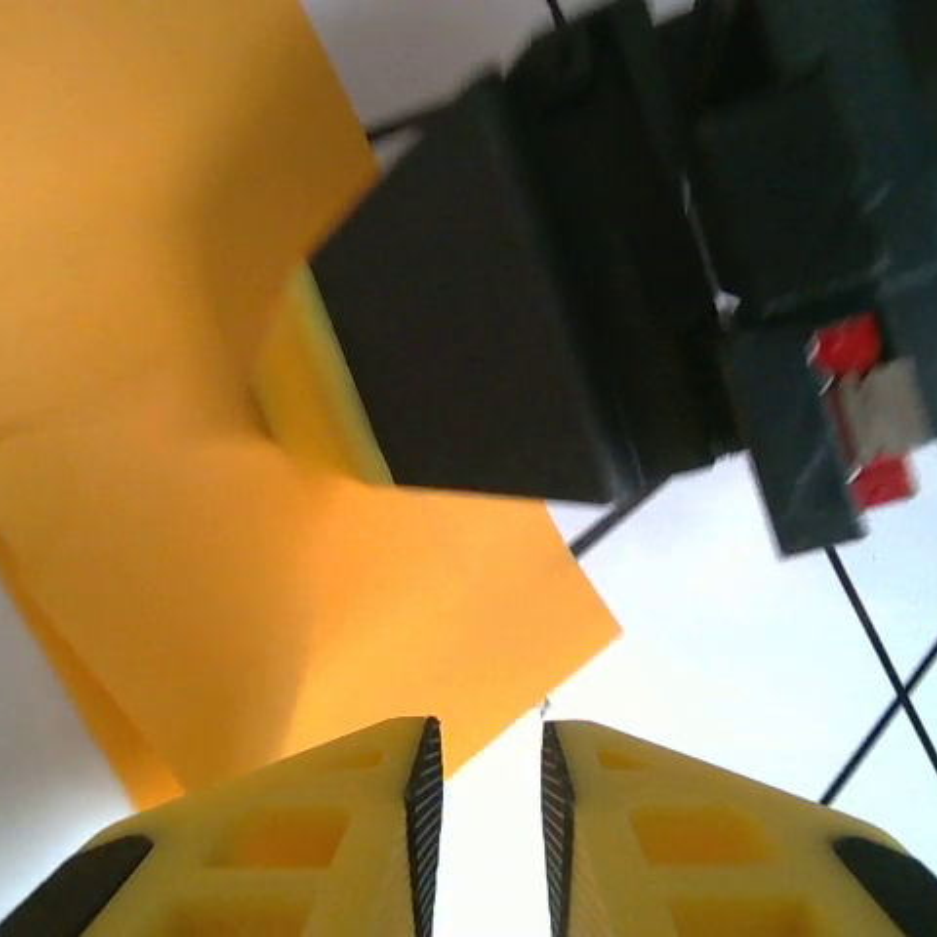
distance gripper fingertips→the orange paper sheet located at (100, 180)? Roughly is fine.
12 centimeters
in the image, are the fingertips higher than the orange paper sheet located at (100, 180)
no
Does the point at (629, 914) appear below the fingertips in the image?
yes
